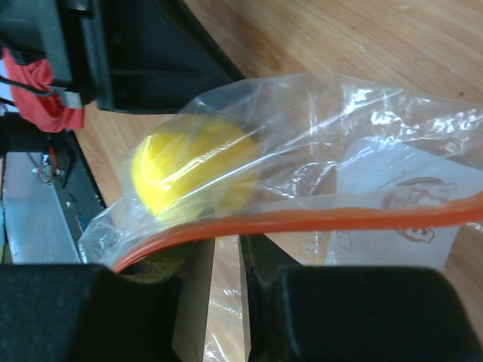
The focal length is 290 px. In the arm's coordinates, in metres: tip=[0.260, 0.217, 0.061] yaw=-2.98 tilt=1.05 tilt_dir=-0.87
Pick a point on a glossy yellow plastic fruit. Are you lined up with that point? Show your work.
Glossy yellow plastic fruit: at (192, 154)
Going straight down, the gripper lands at: (269, 210)
Gap right in the picture ≈ -0.027 m
Gap up in the picture ≈ 0.033 m
Picture right, in the arm's axes = (cos(yaw), sin(yaw)) = (cos(-2.98), sin(-2.98)) = (-0.987, -0.161)
Picture up, in the arm's axes = (-sin(yaw), cos(yaw)) = (0.161, -0.987)
Move = gap right · picture right + gap up · picture up = -0.027 · (-0.987, -0.161) + 0.033 · (0.161, -0.987) = (0.032, -0.028) m
Target = tip + move = (0.260, 0.217) + (0.032, -0.028) = (0.292, 0.189) m
Distance to move = √(0.032² + (-0.028)²) = 0.043 m
Lined up (within 0.02 m)? 0.043 ≥ 0.02, so no
